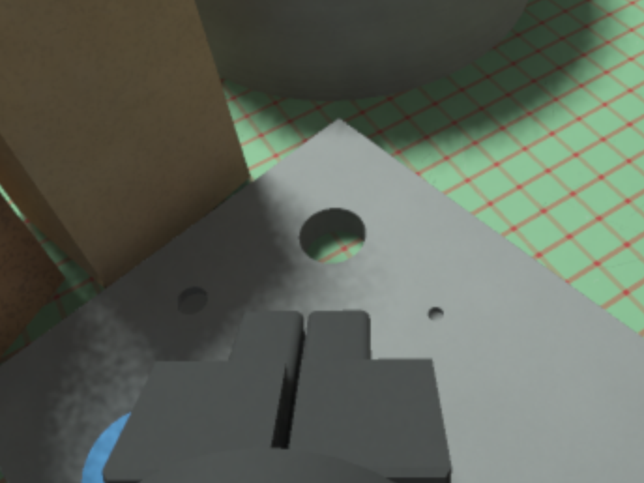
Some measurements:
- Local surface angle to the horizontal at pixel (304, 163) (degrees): 0
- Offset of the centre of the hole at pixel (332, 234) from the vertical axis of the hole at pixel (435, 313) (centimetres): 4.3
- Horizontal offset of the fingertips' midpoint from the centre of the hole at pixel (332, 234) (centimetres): 6.1
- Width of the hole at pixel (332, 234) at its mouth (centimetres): 2.2
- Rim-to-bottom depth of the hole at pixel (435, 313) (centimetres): 0.3
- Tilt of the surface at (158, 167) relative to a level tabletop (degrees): 90
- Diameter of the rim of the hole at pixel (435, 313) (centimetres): 0.5
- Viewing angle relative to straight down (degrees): 35
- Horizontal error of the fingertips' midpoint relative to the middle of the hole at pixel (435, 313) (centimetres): 4.4
